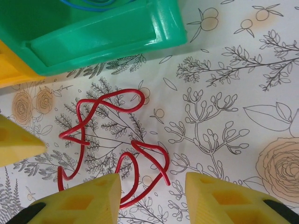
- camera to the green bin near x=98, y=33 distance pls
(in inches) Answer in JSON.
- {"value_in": 4.2}
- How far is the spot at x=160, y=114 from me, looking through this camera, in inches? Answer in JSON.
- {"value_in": 5.4}
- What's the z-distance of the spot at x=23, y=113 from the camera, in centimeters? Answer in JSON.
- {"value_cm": 21.1}
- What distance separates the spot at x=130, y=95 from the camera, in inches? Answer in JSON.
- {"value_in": 5.8}
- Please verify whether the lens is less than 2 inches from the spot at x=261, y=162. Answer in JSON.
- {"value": false}
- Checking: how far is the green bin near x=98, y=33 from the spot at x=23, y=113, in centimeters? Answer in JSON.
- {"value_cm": 16.4}
